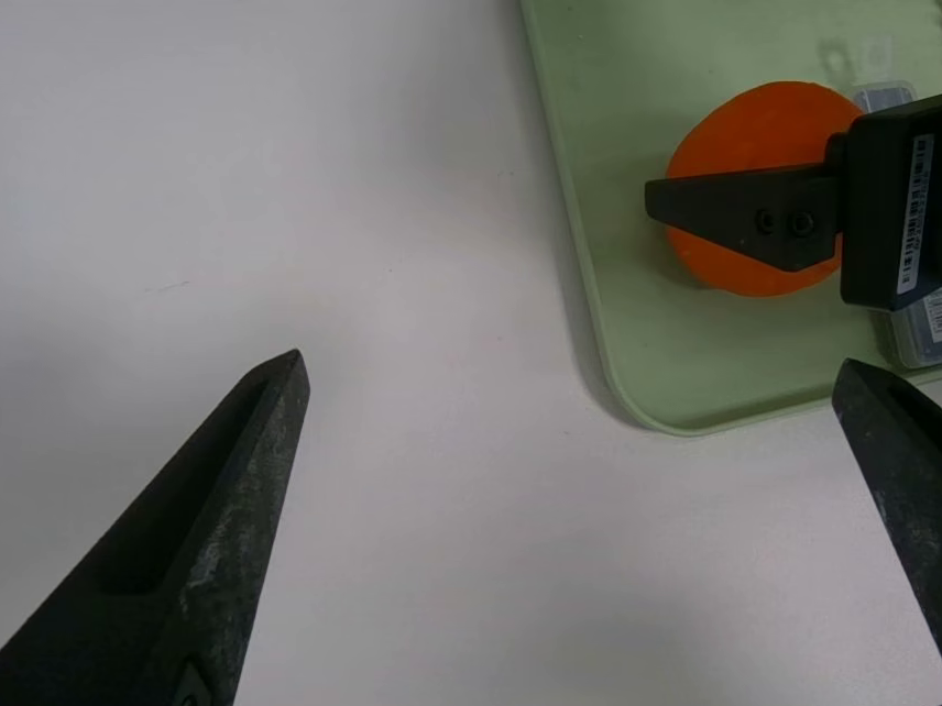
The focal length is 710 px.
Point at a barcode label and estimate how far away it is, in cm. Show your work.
Position in the image: (923, 144)
Edge pixels: (907, 291), (924, 134)
Apparent span = √((924 - 907)² + (291 - 134)²) = 158 px
True span ≈ 4.0 cm
Distance from the camera = focal length × true span / apparent span = 710 × 4.0 / 158 = 18.0 cm
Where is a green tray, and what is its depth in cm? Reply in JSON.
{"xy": [722, 359], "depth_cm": 29.4}
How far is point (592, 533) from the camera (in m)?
0.277
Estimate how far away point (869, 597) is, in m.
0.304
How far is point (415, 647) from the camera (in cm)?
25.8
